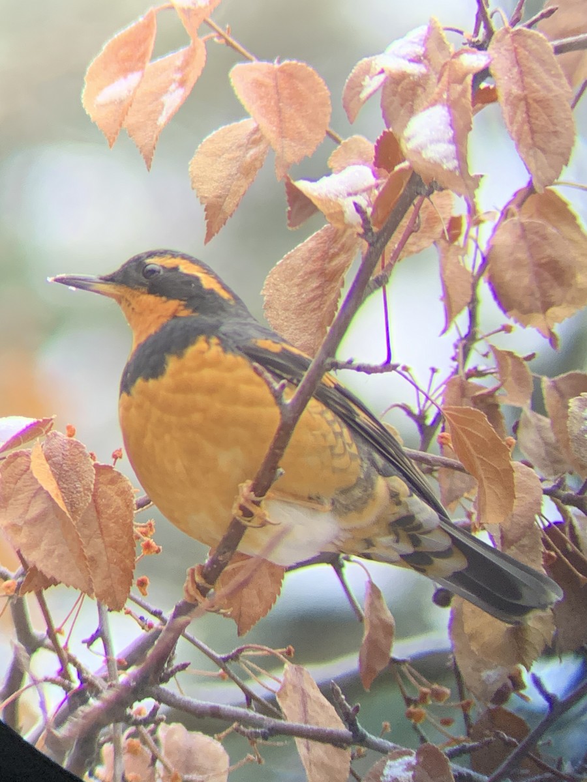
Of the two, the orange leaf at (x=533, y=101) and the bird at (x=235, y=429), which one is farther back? the bird
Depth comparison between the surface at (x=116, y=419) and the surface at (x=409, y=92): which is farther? the surface at (x=116, y=419)
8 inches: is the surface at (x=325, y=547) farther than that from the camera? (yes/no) yes
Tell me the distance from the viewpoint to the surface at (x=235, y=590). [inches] roughly 15.9 inches
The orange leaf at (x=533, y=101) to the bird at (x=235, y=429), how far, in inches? roughly 6.2 inches
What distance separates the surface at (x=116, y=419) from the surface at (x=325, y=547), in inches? roughly 3.8 inches
